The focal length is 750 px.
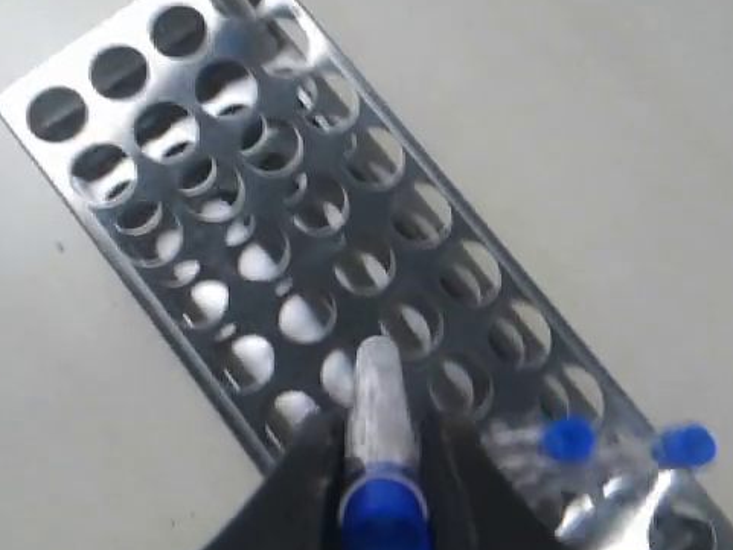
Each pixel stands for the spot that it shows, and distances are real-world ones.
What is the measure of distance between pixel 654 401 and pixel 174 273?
0.700ft

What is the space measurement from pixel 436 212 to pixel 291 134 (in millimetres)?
58

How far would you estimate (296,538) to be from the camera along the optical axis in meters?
0.080

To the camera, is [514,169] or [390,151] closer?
[390,151]

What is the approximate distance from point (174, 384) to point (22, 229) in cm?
9.8

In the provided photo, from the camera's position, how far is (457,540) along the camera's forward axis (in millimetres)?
82

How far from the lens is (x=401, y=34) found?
1.199 feet

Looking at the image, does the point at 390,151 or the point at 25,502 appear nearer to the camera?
the point at 390,151

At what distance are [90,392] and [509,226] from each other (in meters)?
0.198

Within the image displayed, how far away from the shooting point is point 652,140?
1.172 ft

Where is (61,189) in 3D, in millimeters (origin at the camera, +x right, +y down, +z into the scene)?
(-101, -28, 254)

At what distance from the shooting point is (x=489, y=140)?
13.98 inches

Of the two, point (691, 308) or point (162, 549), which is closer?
point (162, 549)

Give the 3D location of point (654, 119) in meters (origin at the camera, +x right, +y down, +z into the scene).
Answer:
(0.139, -0.075, 0.360)

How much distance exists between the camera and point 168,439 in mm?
323

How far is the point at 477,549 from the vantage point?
7.9 cm

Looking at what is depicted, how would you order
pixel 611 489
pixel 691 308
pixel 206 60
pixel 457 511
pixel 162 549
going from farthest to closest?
pixel 691 308, pixel 162 549, pixel 206 60, pixel 611 489, pixel 457 511

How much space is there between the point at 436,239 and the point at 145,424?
0.509 ft

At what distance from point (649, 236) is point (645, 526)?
0.502ft

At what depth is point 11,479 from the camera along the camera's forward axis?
317 mm

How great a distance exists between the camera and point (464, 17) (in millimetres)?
368

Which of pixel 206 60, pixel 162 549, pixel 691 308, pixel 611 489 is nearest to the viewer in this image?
pixel 611 489

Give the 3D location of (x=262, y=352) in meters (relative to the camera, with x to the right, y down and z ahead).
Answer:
(-0.034, 0.026, 0.251)
